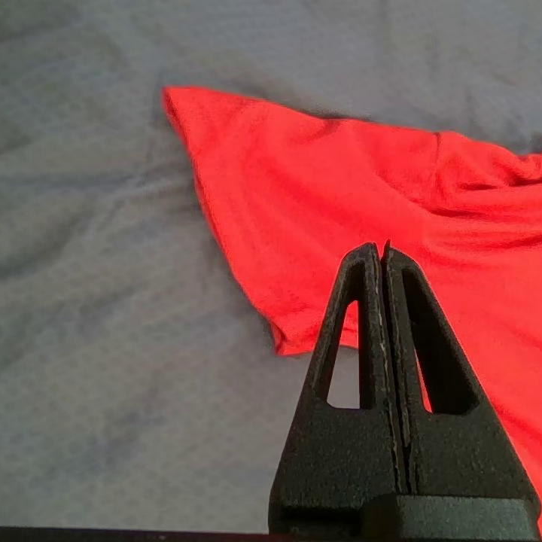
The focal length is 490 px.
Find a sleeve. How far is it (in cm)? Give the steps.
Location: (309, 181)
Opposite edges: (263, 316), (302, 113)
Span in pixels = sqrt((302 - 263)^2 + (316 - 113)^2) = 207 px
Real span ≈ 11.9 cm
Depth = focal length * real span / span in pixels = 490 * 11.9 / 207 = 28.2 cm
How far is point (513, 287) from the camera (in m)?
0.33
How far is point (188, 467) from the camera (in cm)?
24.3
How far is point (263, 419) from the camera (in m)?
0.26
